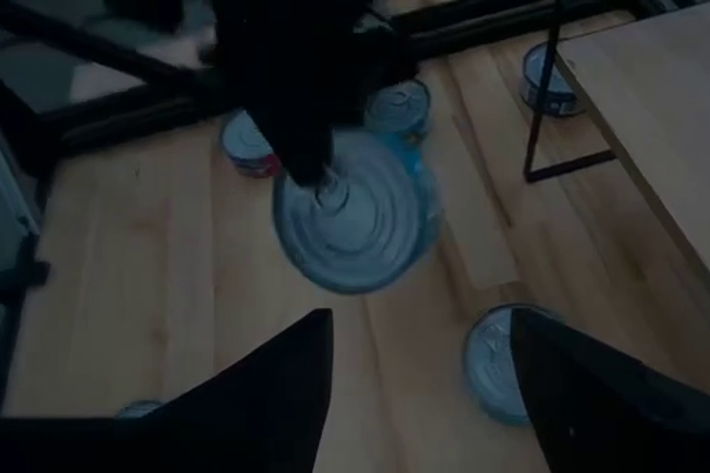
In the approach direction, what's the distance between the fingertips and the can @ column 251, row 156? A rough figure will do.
approximately 14 in
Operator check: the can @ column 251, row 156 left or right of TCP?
left
